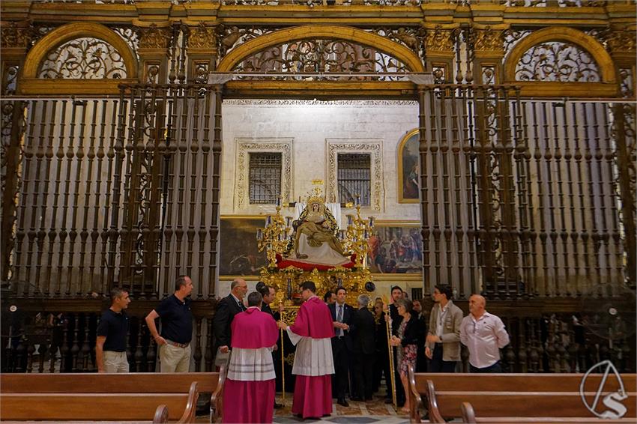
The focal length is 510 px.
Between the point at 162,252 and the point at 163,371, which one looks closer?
the point at 163,371

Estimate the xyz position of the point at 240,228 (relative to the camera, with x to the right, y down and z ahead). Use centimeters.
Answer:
(-226, 49, 1471)

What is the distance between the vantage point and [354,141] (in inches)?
618

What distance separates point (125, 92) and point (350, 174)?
856 cm

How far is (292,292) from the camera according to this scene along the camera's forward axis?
32.9ft

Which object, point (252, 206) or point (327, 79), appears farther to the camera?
point (252, 206)

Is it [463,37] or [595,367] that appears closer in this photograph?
[595,367]

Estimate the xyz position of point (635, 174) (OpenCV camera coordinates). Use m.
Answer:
(4.90, -0.58, 7.86)

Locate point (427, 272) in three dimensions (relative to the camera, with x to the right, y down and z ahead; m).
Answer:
(1.57, 0.87, 7.32)

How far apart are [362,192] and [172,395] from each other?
1211 cm

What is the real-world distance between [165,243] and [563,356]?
227 inches

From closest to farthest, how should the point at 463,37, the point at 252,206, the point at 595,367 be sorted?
the point at 595,367 → the point at 463,37 → the point at 252,206

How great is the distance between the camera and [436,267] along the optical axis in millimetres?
7328

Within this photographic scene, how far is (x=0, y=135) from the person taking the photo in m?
7.94

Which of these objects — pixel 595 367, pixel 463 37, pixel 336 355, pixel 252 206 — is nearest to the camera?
pixel 595 367

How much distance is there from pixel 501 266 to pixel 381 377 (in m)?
2.84

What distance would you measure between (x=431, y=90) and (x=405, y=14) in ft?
4.73

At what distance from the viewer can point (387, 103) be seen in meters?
15.9

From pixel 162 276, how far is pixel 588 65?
7.56 meters

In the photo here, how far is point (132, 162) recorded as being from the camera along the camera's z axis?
7.63 m

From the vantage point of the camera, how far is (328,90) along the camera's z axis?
8117mm

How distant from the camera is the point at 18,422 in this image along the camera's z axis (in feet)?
11.0

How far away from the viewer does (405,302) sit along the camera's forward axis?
21.4 ft
